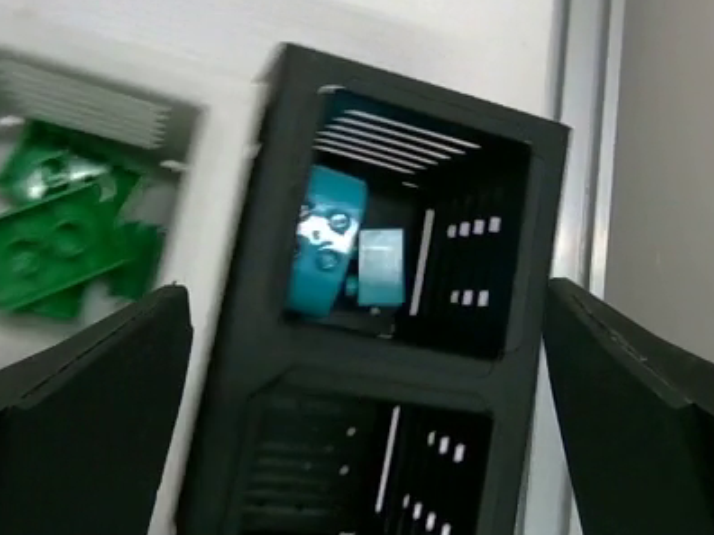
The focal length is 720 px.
* **the surface at 509,213 depth value:** 25.0 centimetres
* **the surface at 343,308 depth estimate:** 33.1 centimetres
* **nearest pick (the surface at 262,384, the surface at 26,382):** the surface at 26,382
* **the surface at 22,195 observed depth:** 27.1 centimetres
* **farthest of the surface at 606,334 and the surface at 359,431:** the surface at 359,431
